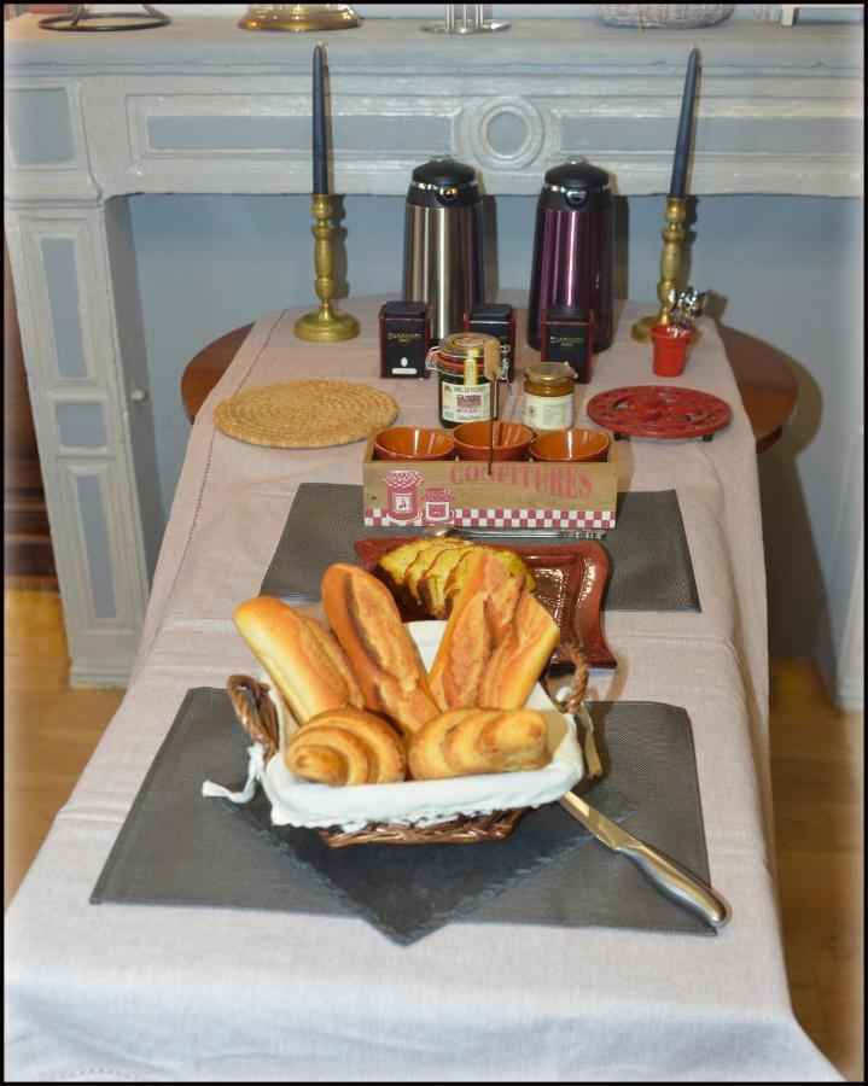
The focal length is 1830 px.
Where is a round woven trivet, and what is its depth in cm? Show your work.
Location: (304, 414)
Opposite edges: (215, 419), (396, 409)
Span in the image = √((396 − 215)² + (419 − 409)²) = 181 px
True span ≈ 21.2 cm
Depth = focal length × true span ÷ span in the image = 1830 × 21.2 ÷ 181 = 214.3 cm
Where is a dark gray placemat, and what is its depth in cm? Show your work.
Location: (322, 876)
Opposite edges: (115, 847), (704, 842)
Span in the image = √((704 − 115)² + (847 − 842)²) = 589 px
True span ≈ 46.2 cm
Depth = focal length × true span ÷ span in the image = 1830 × 46.2 ÷ 589 = 143.5 cm
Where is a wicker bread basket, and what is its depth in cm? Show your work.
Location: (385, 834)
Opposite edges: (244, 729), (526, 809)
Span in the image = √((526 − 244)² + (809 − 729)²) = 293 px
True span ≈ 22.6 cm
Depth = focal length × true span ÷ span in the image = 1830 × 22.6 ÷ 293 = 141.2 cm
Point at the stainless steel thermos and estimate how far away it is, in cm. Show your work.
Location: (574, 249)
Opposite edges: (576, 162), (595, 352)
Span in the image = √((595 − 576)² + (352 − 162)²) = 191 px
True span ≈ 24.0 cm
Depth = focal length × true span ÷ span in the image = 1830 × 24.0 ÷ 191 = 229.9 cm
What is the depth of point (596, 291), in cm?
231.8
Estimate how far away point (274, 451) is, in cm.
205.0
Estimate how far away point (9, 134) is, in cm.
245.8
